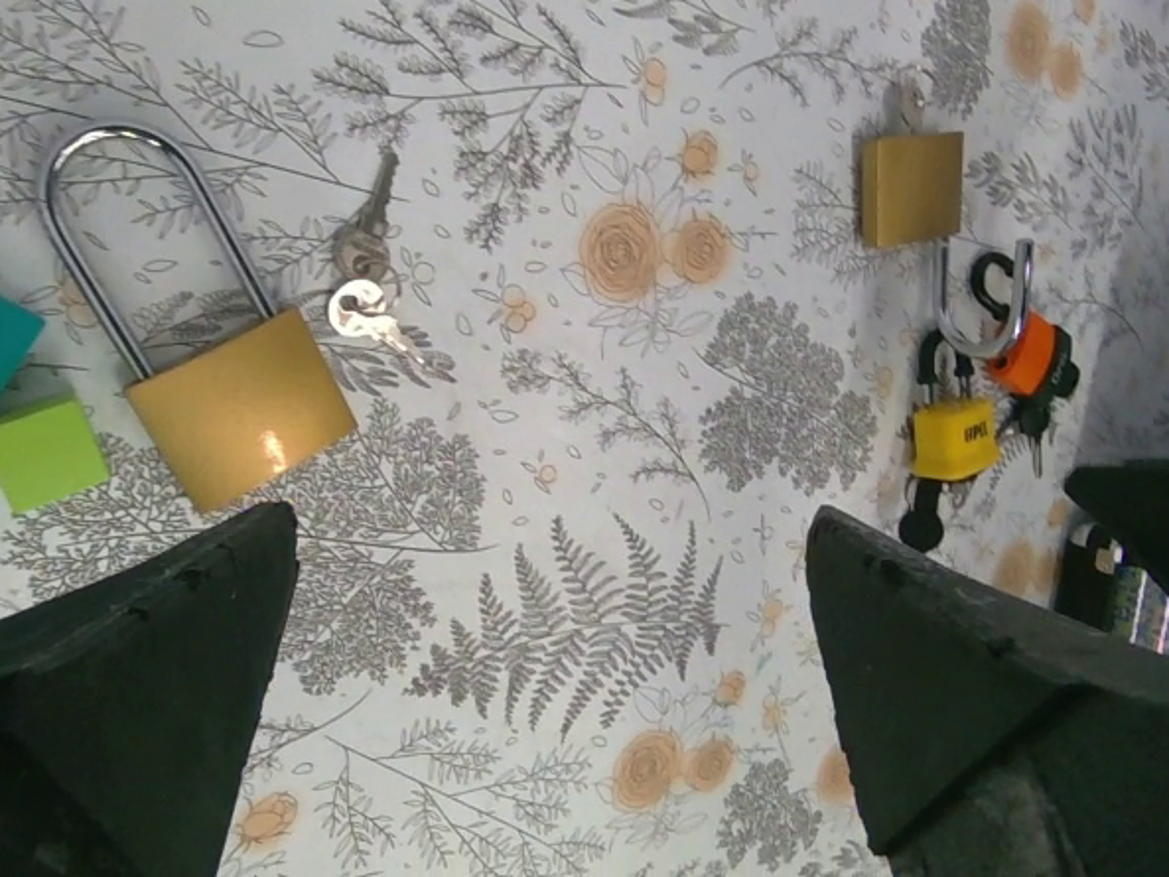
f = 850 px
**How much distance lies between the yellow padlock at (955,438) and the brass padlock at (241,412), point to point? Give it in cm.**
34.9 cm

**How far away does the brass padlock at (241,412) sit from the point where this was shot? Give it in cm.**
25.7 cm

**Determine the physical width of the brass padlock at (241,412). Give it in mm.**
46 mm

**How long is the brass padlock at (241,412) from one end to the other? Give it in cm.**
11.3 cm

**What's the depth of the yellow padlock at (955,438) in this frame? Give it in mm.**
434 mm

